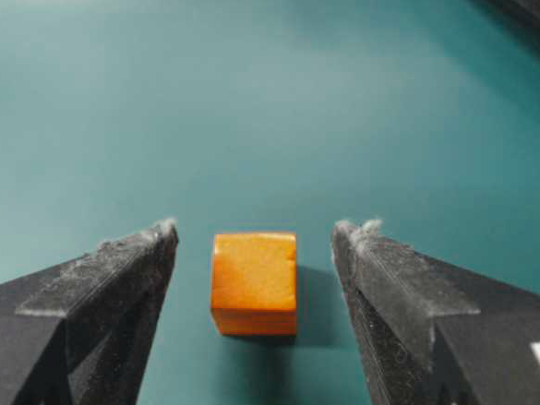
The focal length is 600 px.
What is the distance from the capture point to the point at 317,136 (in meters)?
0.22

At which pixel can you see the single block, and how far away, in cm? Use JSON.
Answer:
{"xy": [253, 283], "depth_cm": 15.9}

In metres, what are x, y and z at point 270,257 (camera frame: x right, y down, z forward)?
(0.000, 0.015, 0.162)

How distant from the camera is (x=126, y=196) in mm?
210

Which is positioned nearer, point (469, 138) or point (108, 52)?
point (469, 138)

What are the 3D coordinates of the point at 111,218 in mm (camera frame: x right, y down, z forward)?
(-55, 5, 206)

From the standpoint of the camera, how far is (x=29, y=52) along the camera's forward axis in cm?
24.5

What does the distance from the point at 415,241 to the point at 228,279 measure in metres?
0.07

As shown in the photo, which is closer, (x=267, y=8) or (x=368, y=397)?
(x=368, y=397)

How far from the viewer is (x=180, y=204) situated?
207 mm

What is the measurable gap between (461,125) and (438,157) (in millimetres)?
16

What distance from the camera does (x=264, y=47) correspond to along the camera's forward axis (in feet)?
0.78

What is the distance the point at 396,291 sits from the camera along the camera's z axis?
101 mm

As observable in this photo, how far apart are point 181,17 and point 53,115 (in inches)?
2.62

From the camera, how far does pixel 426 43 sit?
0.23 m

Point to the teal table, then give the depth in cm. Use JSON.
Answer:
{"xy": [267, 95], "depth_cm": 22.7}

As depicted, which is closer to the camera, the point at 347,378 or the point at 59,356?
the point at 59,356

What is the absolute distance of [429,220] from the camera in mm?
199

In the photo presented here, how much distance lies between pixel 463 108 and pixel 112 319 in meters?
0.16
